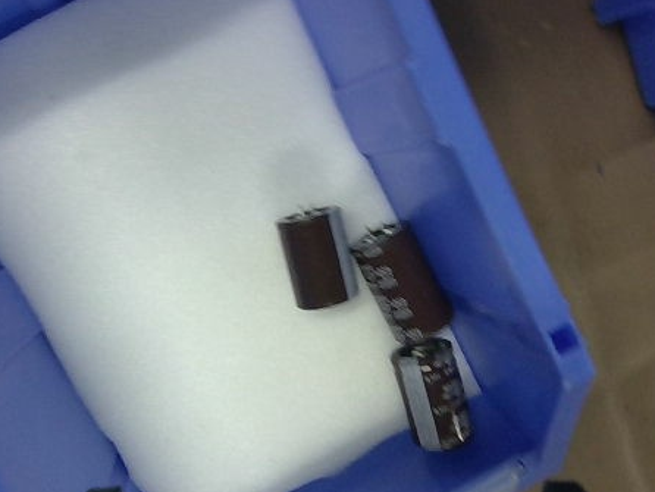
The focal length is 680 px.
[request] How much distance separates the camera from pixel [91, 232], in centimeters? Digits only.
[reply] 31.4
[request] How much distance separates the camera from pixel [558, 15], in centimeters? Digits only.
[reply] 36.8
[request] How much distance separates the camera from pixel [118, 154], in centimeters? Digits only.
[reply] 31.2
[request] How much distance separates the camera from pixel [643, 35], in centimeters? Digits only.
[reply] 35.7
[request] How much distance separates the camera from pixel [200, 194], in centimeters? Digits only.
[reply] 32.1
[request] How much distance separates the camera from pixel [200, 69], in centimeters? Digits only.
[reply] 31.4
